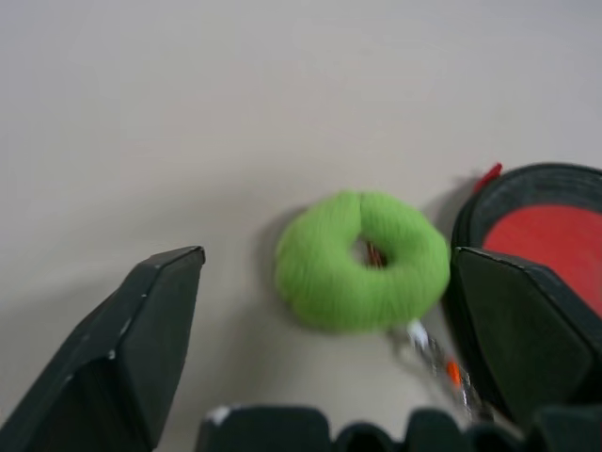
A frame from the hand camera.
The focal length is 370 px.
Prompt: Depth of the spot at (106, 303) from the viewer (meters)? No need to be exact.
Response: Approximately 0.07 meters.

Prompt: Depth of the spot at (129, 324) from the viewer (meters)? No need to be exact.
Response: Approximately 0.06 meters.

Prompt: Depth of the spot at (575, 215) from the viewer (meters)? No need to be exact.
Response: Approximately 0.16 meters.

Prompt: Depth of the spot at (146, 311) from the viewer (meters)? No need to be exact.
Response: Approximately 0.07 meters.

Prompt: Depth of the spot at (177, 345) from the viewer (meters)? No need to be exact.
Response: Approximately 0.08 meters.

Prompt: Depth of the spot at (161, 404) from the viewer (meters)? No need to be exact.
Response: Approximately 0.07 meters.

